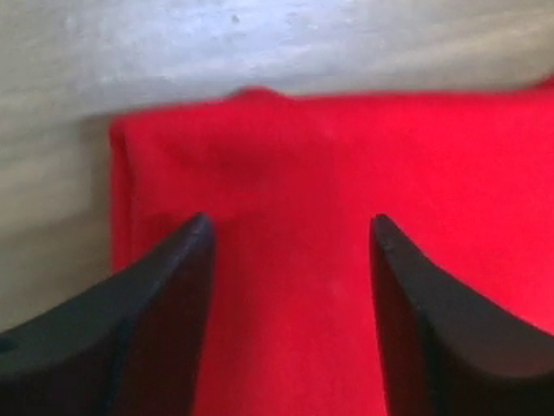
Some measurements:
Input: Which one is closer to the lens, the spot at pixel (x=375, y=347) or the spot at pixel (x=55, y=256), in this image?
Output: Going with the spot at pixel (x=55, y=256).
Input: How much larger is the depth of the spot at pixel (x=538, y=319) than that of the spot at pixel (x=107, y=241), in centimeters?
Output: Depth difference is 5.8 cm.
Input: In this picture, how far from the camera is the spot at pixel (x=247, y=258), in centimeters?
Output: 17.9 cm.
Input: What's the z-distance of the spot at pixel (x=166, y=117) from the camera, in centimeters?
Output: Roughly 16.6 cm from the viewpoint.
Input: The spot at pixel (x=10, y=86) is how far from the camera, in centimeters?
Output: Somewhere near 15.4 cm.
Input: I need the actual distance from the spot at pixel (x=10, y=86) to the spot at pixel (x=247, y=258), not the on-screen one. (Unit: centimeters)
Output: About 7.5 cm.
